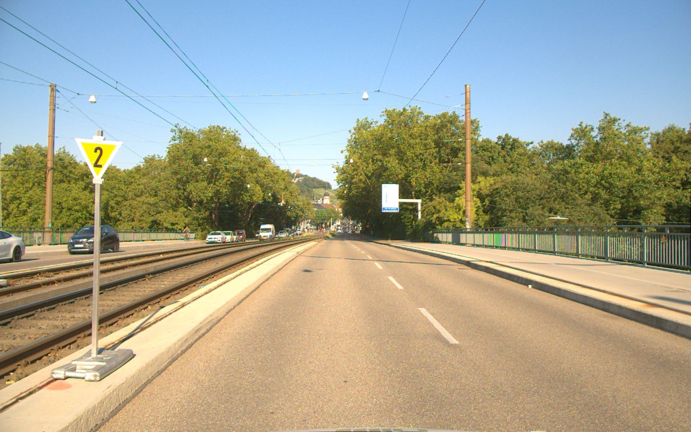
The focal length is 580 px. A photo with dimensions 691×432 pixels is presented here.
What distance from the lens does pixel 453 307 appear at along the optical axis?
10.2m

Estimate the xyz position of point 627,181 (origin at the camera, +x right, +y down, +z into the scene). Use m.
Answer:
(23.29, -2.50, 49.02)

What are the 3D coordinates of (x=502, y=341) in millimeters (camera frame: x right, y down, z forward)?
(1893, 1538, 7276)

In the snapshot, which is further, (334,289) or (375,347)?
(334,289)

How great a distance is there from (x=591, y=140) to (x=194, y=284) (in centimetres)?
4928

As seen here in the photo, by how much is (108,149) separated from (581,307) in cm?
846

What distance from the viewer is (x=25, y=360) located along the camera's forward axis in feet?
18.9

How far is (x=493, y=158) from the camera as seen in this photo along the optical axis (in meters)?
67.3

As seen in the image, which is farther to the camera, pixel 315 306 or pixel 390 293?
pixel 390 293

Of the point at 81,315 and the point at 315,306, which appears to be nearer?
the point at 81,315

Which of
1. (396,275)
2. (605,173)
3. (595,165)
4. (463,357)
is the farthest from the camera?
(595,165)

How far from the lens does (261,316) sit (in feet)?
29.3

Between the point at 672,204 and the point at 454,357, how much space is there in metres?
52.0

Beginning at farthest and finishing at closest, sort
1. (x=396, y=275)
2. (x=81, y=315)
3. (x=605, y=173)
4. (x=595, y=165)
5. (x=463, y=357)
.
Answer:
(x=595, y=165) > (x=605, y=173) > (x=396, y=275) > (x=81, y=315) > (x=463, y=357)

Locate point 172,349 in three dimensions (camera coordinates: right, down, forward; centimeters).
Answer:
(-188, 137, 609)

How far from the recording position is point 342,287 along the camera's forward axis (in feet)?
42.9

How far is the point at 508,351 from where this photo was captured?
680 centimetres

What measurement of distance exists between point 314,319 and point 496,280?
812 centimetres

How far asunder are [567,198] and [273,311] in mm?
45308

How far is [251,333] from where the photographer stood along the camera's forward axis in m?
7.61

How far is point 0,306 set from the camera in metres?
9.05

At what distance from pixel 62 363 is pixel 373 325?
3977mm

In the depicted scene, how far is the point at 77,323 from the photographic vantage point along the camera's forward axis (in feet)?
27.1
